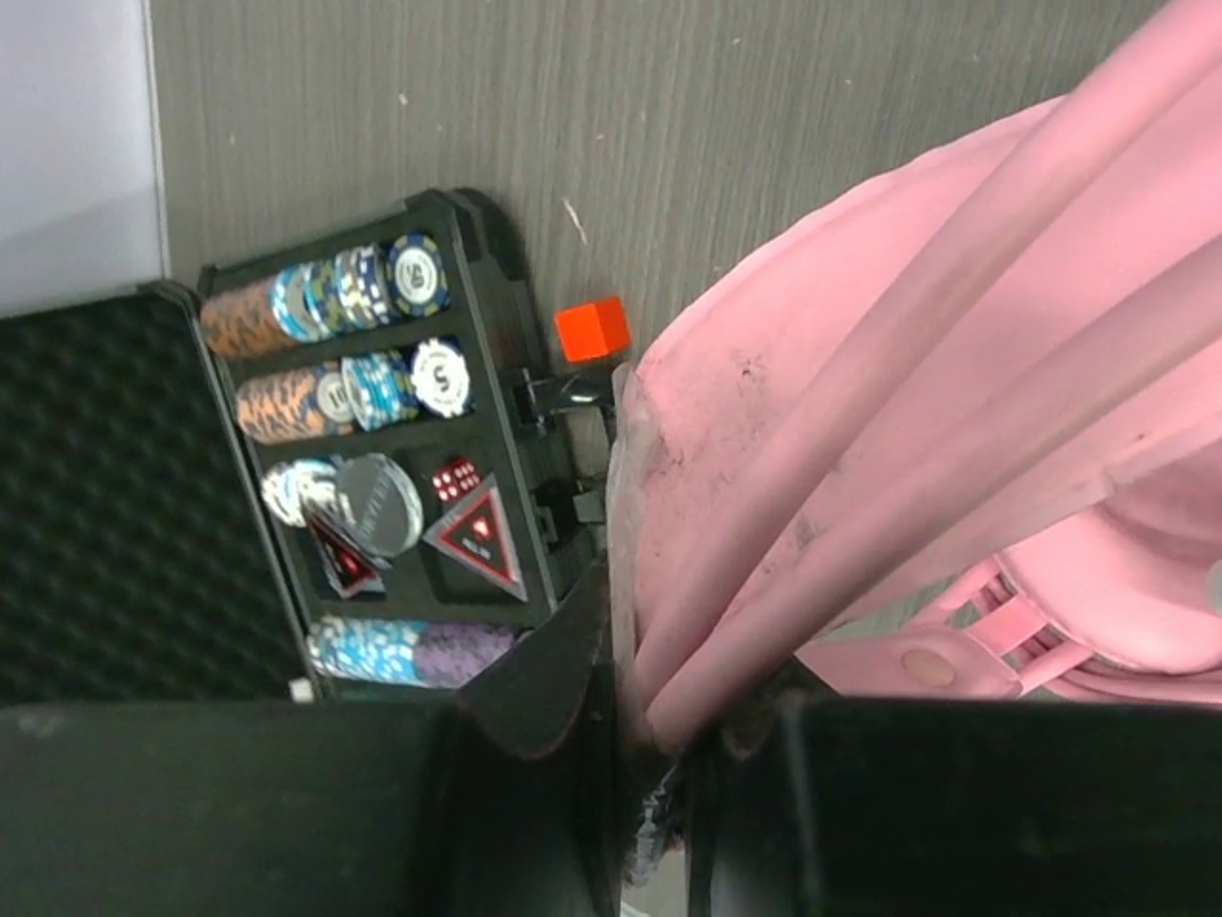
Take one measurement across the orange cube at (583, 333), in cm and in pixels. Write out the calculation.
Physical size ≈ 3.3 cm
Endpoints: (561, 339), (625, 322)
Size in pixels = √((625 - 561)² + (339 - 322)²) = 66 px
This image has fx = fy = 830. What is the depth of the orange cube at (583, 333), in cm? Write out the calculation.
Depth = focal length · physical size / size in pixels = 830 · 3.3 / 66 = 41.5 cm
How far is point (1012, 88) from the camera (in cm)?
30.9
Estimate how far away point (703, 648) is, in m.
0.09
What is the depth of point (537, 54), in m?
0.40
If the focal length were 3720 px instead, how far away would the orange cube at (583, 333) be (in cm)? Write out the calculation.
Depth = focal length · physical size / size in pixels = 3720 · 3.3 / 66 = 186.0 cm
